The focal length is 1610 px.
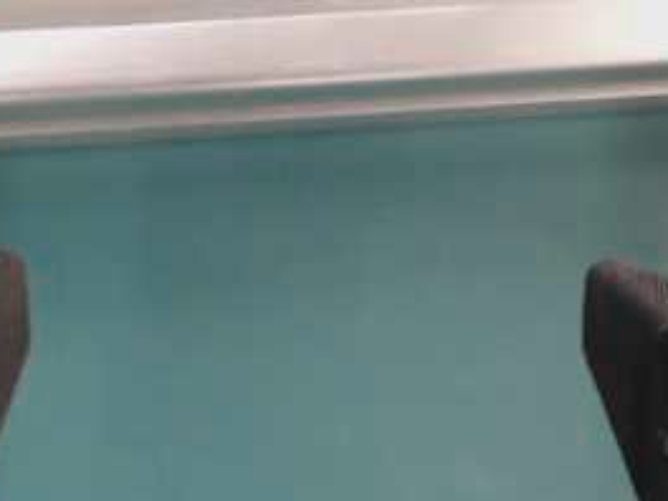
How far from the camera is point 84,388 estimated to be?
25.9 centimetres

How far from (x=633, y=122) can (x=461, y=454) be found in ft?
0.211

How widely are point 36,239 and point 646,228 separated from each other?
0.102 metres

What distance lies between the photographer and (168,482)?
25.8 centimetres

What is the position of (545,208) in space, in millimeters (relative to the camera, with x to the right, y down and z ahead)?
(36, -7, 273)

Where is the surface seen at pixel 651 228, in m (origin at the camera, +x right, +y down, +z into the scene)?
(0.054, -0.004, 0.274)

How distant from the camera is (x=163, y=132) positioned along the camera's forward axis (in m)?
0.263

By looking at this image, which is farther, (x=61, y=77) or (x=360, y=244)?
(x=360, y=244)

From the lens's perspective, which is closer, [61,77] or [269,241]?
[61,77]

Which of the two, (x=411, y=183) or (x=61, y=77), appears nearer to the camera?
(x=61, y=77)

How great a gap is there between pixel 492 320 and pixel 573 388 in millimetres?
17

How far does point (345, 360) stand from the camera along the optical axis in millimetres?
265

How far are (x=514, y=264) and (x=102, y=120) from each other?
73 millimetres

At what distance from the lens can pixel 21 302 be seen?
163 millimetres

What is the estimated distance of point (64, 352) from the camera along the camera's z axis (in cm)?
26.0

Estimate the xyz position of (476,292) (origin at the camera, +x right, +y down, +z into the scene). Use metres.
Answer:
(0.024, 0.007, 0.269)

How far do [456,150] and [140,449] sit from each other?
7.3 centimetres

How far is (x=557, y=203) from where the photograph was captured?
10.77 inches

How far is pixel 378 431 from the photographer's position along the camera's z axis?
0.263m

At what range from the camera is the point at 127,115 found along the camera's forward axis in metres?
0.255

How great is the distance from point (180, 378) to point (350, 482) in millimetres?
32
